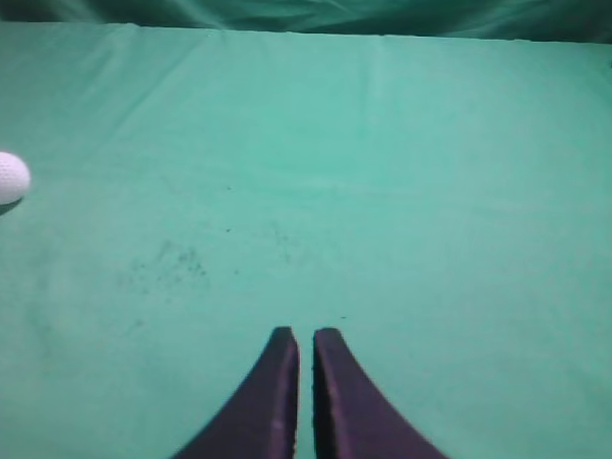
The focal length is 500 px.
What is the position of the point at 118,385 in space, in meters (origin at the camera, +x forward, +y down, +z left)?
(0.269, 0.083, 0.100)

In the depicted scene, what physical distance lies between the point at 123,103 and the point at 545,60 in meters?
0.468

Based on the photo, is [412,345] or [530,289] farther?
[530,289]

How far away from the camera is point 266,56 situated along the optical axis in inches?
24.03

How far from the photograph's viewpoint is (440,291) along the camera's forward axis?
31.0 cm

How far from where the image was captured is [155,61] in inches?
24.09

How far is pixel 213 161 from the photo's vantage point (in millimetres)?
434

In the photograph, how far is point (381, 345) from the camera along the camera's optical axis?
282mm

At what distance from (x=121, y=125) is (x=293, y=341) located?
1.449ft

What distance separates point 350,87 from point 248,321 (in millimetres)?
324

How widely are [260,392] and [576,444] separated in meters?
0.214

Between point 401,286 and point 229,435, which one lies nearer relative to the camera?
point 229,435

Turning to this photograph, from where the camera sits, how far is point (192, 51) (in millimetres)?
633

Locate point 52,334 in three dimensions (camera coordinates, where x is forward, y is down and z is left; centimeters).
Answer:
(29.7, 6.2, 14.9)

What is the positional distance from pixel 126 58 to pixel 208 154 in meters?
0.273

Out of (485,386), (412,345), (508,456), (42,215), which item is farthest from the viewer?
(42,215)

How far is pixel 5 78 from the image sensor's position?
593 mm

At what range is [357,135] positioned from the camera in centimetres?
45.8

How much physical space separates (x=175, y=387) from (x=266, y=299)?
0.245ft

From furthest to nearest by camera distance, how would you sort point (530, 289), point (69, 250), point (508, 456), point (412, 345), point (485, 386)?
point (69, 250), point (530, 289), point (412, 345), point (485, 386), point (508, 456)

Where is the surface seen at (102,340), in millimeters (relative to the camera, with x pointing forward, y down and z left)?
(292, 64, 118)

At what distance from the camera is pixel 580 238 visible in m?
0.342
